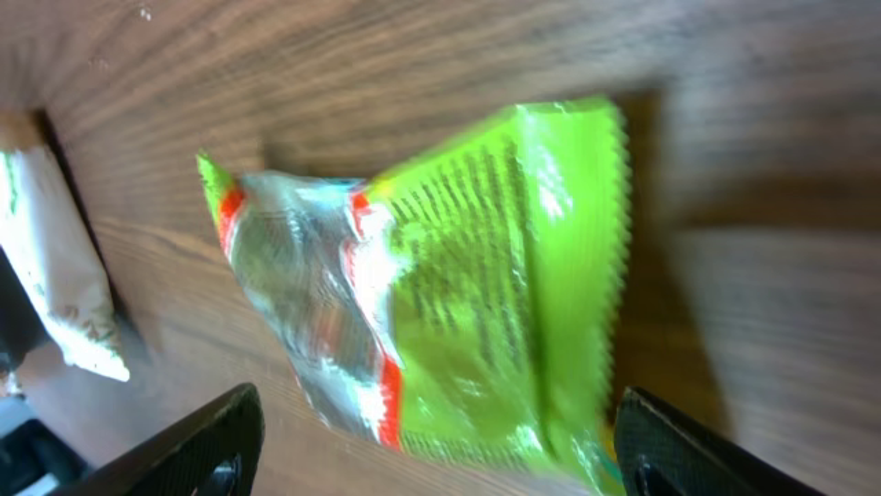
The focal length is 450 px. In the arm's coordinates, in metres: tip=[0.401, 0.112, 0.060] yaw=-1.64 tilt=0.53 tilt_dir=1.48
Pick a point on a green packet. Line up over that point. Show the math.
Green packet: pixel (430, 276)
Spot straight below the gripper: (491, 341)
Error right in the image ~ -0.020 m
Error up in the image ~ 0.013 m
Image right, in the arm's axes = (cos(yaw), sin(yaw)) = (cos(-1.64), sin(-1.64)) = (-0.069, -0.998)
Image up, in the arm's axes = (-sin(yaw), cos(yaw)) = (0.998, -0.069)
Move = error right * image right + error up * image up = -0.020 * (-0.069, -0.998) + 0.013 * (0.998, -0.069) = (0.014, 0.019) m
Target = tip + move = (0.401, 0.112) + (0.014, 0.019) = (0.415, 0.131) m
Length of the move = sqrt(0.014**2 + 0.019**2) = 0.024 m
Lined up before moving (within 0.02 m)? 0.024 >= 0.02, so no
